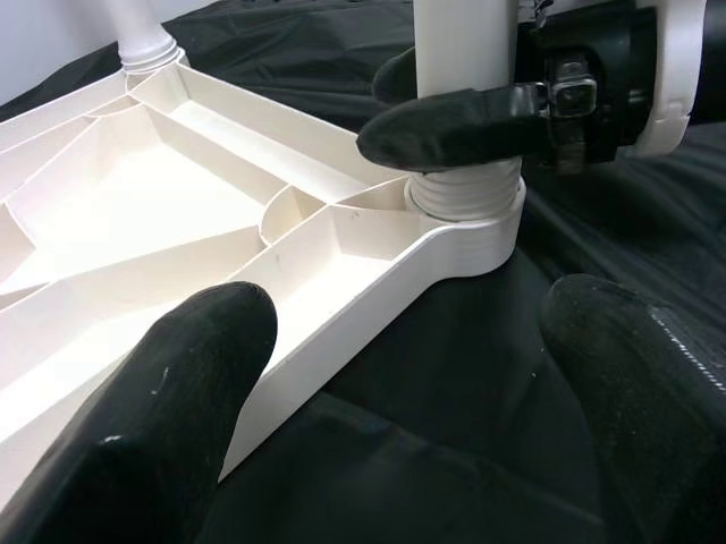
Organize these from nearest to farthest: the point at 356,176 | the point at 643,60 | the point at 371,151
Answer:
the point at 643,60 < the point at 371,151 < the point at 356,176

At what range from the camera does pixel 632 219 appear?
0.682ft

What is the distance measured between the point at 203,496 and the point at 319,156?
209mm

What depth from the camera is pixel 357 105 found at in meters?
0.298

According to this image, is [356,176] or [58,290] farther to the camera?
[356,176]

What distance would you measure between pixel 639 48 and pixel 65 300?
0.713 feet

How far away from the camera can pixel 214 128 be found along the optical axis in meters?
0.304

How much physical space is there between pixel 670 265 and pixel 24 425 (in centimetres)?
23.6

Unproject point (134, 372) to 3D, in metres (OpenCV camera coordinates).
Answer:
(-0.032, 0.014, 0.063)

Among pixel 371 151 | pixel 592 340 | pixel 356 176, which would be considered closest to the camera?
pixel 592 340

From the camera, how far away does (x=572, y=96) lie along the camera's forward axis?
0.132 m

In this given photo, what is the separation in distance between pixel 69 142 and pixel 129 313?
0.142 metres

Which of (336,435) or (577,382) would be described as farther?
(336,435)

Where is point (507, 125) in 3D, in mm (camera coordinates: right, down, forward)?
(43, -44, 139)

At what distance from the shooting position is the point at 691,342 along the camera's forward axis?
6.5 centimetres

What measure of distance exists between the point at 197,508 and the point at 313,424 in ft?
0.318

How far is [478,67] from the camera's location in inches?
5.72

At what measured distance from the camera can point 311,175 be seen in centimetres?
25.0

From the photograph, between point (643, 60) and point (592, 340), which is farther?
point (643, 60)

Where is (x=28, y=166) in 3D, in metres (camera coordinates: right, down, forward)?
(-0.195, -0.061, 0.264)

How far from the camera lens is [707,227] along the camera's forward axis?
196 mm

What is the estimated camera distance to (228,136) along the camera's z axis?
294 millimetres

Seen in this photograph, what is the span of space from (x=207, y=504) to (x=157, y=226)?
0.663 feet
